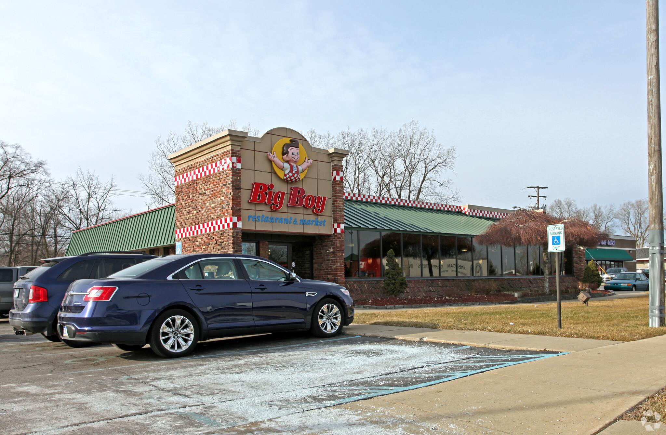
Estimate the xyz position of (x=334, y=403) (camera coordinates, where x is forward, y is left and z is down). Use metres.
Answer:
(5.30, -0.01, 1.83)

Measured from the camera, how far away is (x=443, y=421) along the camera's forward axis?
4656 millimetres

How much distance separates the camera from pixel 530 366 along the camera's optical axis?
687cm

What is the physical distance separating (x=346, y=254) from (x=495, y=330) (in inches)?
457

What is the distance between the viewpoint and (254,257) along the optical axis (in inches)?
379

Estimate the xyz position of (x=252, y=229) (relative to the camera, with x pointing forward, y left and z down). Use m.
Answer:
(18.02, 2.69, 0.41)

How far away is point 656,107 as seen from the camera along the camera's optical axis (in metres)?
11.8

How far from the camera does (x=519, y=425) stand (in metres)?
4.52

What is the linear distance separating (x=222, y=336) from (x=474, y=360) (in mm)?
4002

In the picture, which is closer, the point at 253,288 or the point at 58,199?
the point at 253,288

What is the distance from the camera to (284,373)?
6836mm

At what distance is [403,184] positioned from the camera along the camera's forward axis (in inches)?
1877

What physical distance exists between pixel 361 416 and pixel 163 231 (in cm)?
1965

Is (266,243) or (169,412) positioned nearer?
(169,412)

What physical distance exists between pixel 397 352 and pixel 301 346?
68.7 inches

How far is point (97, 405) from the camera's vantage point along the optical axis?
5.34 m

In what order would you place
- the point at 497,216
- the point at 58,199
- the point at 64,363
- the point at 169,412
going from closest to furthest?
the point at 169,412
the point at 64,363
the point at 497,216
the point at 58,199

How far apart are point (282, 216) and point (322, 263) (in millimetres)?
2719

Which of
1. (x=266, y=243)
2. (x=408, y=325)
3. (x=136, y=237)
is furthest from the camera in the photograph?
(x=136, y=237)

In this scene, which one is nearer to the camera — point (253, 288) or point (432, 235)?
point (253, 288)

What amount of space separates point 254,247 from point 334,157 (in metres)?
4.51

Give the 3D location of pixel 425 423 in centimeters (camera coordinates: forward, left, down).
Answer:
(462, -80, 176)

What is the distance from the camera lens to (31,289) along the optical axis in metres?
9.59
